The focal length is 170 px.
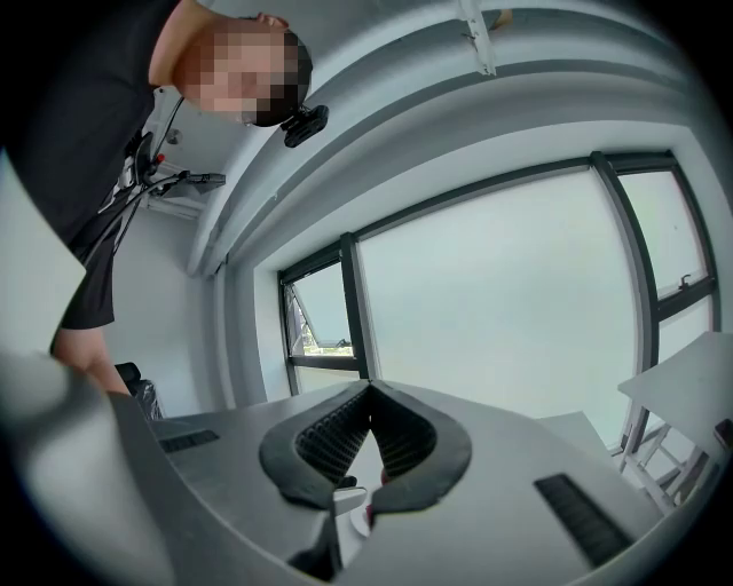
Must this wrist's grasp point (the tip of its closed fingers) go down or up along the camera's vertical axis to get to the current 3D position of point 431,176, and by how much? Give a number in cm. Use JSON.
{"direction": "up", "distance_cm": 58.6}

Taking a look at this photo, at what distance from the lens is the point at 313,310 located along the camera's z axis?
159.8 cm

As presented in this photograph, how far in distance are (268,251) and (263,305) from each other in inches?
19.46

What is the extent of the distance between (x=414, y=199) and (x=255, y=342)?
1.610 m

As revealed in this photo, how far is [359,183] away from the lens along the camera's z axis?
30.24 inches

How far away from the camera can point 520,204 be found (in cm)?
65.7

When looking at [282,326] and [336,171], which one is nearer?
[336,171]

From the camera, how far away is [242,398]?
1.516m

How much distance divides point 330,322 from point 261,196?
1.114m

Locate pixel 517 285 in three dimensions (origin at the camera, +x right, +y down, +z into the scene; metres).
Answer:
(0.710, -0.036, 0.681)

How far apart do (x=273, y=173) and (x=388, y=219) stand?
684 mm

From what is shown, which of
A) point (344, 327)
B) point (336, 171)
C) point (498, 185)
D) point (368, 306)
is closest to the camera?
point (498, 185)

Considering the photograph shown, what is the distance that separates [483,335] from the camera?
2.484 feet

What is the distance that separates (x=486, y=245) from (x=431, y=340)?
1.893 ft

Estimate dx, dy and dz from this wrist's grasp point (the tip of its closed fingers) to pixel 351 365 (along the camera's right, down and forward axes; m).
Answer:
(-0.109, 0.420, 0.966)

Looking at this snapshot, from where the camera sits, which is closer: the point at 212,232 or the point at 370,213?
the point at 370,213

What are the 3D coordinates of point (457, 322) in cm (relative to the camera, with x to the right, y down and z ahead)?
(45.7, 15.1, 83.1)

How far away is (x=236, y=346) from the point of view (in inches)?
64.43

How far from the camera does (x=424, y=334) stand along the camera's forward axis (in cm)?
92.1

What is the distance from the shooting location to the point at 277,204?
1.005 metres

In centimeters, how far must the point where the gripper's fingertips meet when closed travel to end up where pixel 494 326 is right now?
88.9

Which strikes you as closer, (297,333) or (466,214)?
(466,214)

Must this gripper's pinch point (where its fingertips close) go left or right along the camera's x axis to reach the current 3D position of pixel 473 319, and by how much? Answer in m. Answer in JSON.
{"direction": "right", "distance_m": 0.533}

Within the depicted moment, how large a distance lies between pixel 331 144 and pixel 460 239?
83.5cm

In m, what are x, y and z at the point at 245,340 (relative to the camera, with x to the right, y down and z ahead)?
(-1.218, 0.471, 1.473)

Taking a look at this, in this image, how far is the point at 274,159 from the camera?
651 millimetres

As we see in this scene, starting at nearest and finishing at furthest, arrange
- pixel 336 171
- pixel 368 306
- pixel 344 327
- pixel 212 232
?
pixel 336 171 < pixel 368 306 < pixel 344 327 < pixel 212 232
